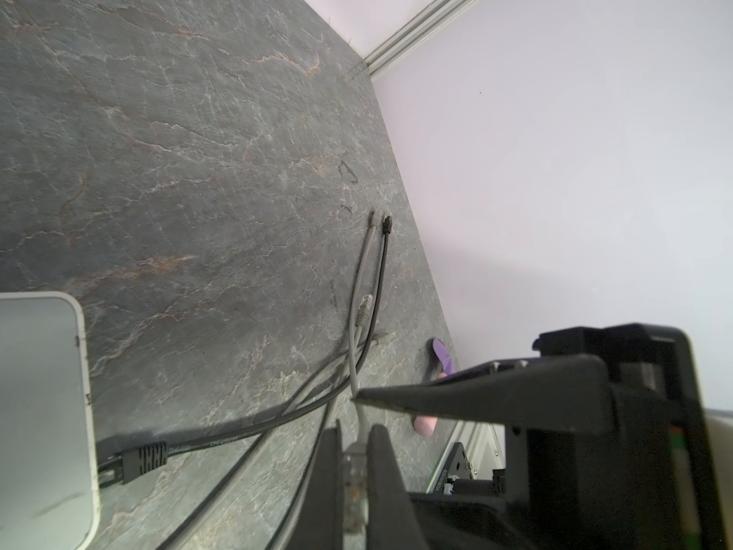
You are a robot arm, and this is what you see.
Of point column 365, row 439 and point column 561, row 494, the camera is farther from point column 365, row 439.
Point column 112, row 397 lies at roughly 15.7 cm from the camera.
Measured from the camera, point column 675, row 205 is 53.7 cm away.
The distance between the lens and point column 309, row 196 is 35.9 cm.
